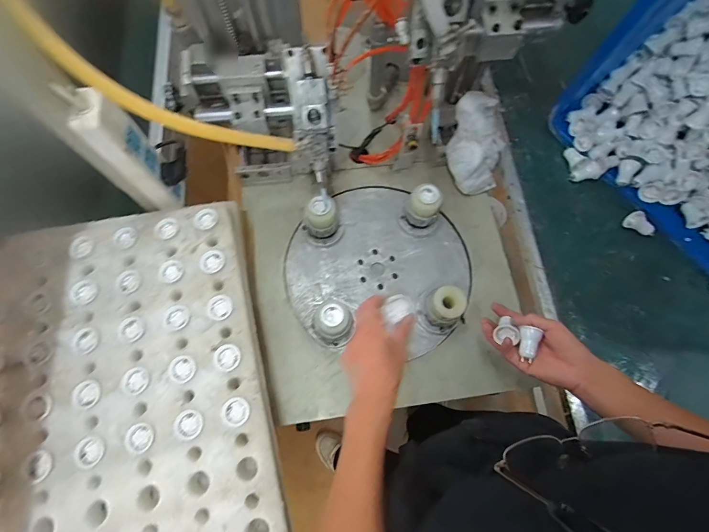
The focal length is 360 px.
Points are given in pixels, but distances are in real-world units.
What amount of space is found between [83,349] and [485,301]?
0.637m

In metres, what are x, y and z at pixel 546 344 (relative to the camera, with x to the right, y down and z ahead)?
(0.259, 0.106, 0.481)

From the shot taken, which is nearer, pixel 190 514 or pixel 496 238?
pixel 190 514

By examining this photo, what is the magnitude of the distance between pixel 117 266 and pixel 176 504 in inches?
12.99

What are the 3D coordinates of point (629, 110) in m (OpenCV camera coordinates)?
(0.518, -0.292, 0.671)

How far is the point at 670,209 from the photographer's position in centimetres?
65.6

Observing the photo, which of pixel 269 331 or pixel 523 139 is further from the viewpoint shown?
pixel 523 139

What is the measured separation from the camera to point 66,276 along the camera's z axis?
0.519 m

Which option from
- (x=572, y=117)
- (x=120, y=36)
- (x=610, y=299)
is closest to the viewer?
(x=610, y=299)

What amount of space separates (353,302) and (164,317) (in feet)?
0.990

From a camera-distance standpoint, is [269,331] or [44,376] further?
[269,331]

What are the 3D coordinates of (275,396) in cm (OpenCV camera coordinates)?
(-13.0, 21.3, 58.4)

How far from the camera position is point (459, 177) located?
702 millimetres

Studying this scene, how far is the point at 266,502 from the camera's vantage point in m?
0.440

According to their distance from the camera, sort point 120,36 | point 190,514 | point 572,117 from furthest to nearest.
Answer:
point 120,36, point 572,117, point 190,514

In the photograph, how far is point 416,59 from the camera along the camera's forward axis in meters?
0.450

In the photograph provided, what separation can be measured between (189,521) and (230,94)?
58.9 cm

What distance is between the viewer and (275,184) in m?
0.709

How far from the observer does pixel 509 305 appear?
0.653m

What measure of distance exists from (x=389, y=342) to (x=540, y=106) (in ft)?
2.064

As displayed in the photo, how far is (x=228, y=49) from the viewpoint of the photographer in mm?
540

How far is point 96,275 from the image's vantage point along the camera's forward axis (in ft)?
1.706

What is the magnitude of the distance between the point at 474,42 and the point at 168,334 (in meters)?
0.589
